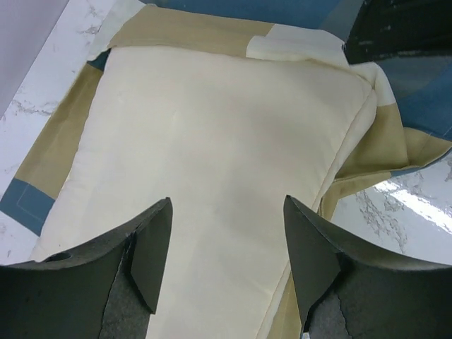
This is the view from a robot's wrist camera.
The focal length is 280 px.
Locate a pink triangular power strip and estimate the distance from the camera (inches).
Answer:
I can't answer that: there isn't a pink triangular power strip in the photo.
At which pixel can you see the plump cream-white rectangular pillow, and how far away, in inches?
Answer:
[211, 119], 9.8 inches
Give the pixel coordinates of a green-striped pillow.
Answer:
I can't spot any green-striped pillow.
